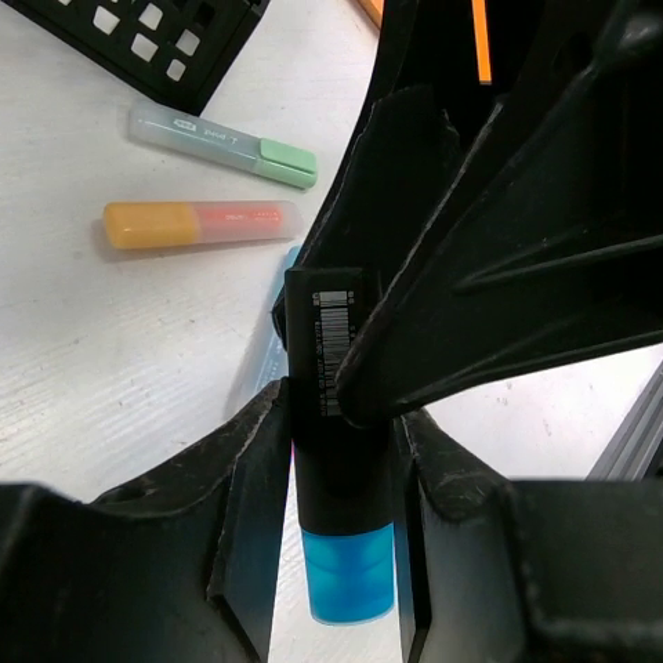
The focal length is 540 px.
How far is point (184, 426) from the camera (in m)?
0.27
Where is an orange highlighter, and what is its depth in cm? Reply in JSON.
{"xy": [133, 224], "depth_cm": 26.3}
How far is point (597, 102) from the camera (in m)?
0.10
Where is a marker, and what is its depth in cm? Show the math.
Position in the image: (158, 125)
Opposite edges: (130, 117), (316, 174)
Size in pixels = √((316 - 130)² + (174 - 117)²) = 195 px
Real size ≈ 11.5 cm
Distance = focal length · real size / size in pixels = 540 · 11.5 / 195 = 31.8 cm
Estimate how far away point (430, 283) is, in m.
0.10
